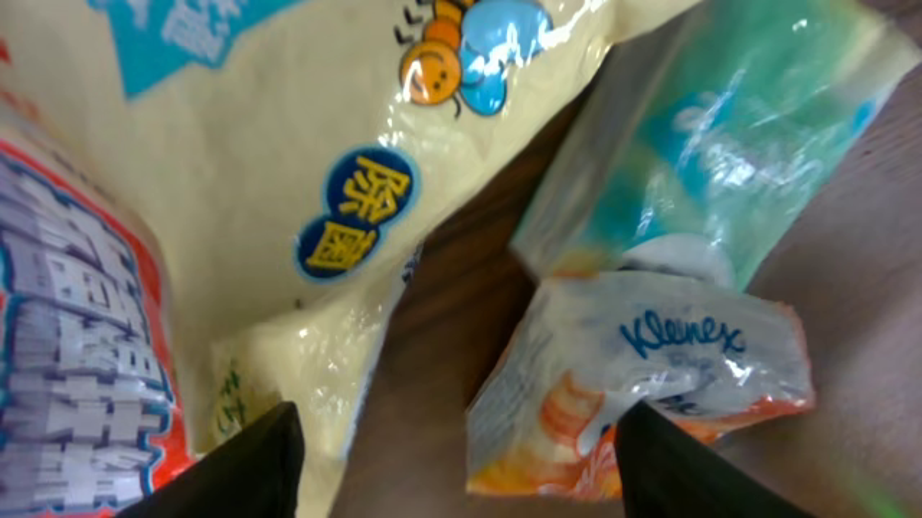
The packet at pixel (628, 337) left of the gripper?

nope

